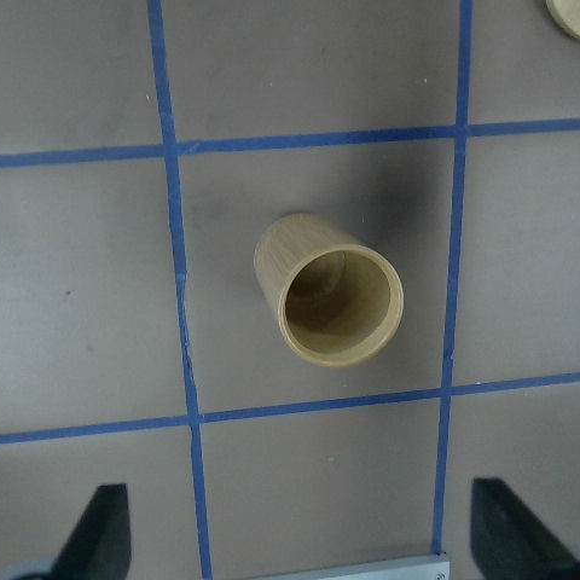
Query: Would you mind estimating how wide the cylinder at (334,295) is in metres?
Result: 0.080 metres
